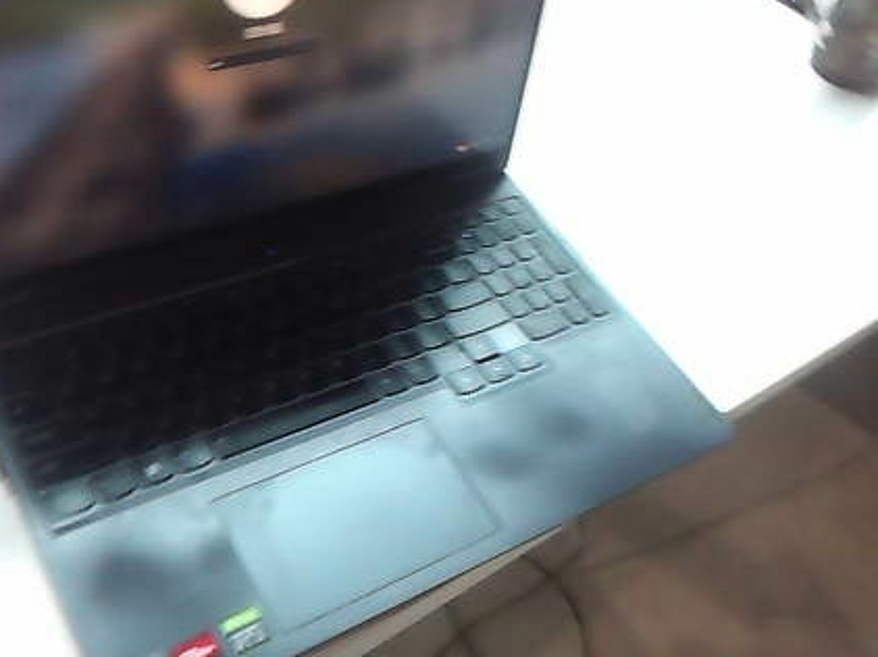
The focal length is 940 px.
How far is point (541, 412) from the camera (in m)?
0.515
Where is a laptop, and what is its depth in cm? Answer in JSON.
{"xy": [290, 366], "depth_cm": 50.4}
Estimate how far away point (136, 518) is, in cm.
43.6
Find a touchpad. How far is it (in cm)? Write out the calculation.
Position in the image: (331, 531)
Opposite edges: (249, 567), (456, 470)
Span in pixels = √((456 − 249)² + (567 − 470)²) = 229 px
Actual span ≈ 11.5 cm
Distance = focal length × actual span / span in pixels = 940 × 11.5 / 229 = 47.2 cm
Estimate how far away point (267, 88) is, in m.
0.482
